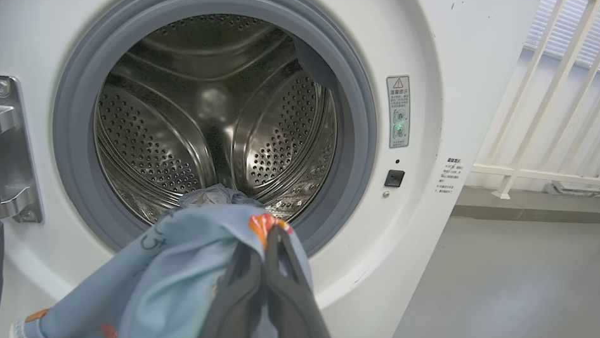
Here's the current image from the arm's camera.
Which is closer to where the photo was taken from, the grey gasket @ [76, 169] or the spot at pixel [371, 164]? grey gasket @ [76, 169]
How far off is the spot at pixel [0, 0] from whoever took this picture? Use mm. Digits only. 197
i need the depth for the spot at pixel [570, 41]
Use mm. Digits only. 1139
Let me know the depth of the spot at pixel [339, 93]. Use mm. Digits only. 340
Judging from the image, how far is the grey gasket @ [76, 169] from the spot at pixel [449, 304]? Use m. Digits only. 0.907
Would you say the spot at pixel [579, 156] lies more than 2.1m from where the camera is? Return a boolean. False
